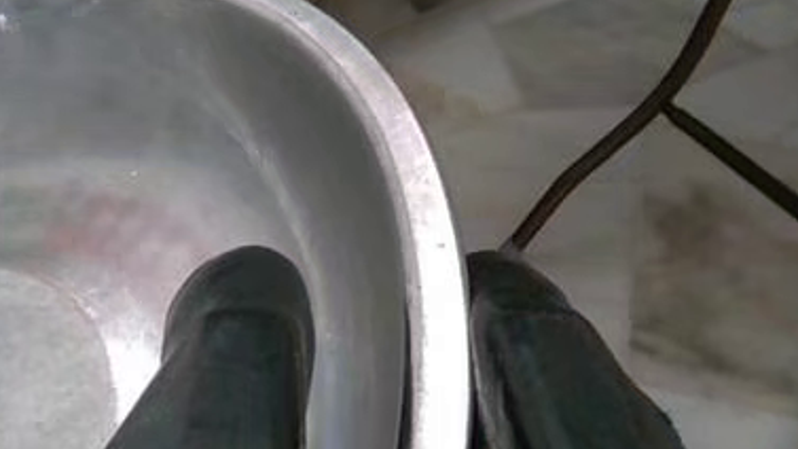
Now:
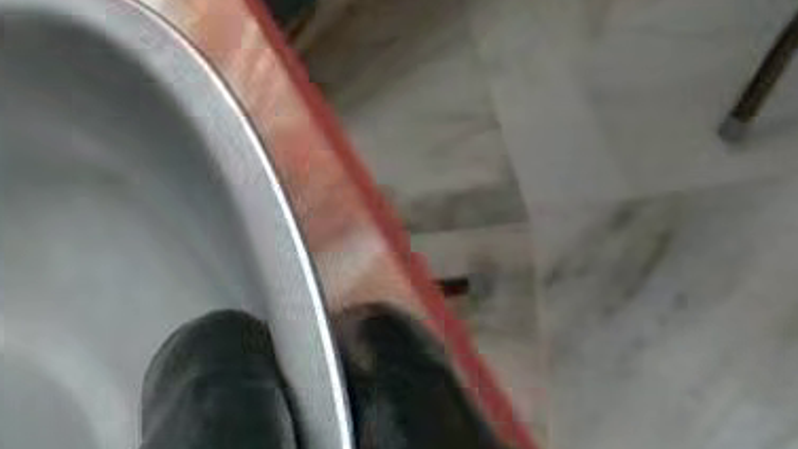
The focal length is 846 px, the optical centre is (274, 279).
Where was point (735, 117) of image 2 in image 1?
[513, 242]
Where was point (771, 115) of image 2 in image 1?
[539, 246]
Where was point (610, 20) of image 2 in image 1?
hidden
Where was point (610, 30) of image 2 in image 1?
hidden
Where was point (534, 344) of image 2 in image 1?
hidden
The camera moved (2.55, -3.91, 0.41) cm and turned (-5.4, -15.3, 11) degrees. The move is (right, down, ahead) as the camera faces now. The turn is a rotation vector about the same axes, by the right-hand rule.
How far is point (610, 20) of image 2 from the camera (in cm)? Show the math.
Match in image 1: hidden, so can't triangulate
Depth ≈ 104.7 cm
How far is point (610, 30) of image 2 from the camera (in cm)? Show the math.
Match in image 1: hidden, so can't triangulate
Depth ≈ 104.1 cm
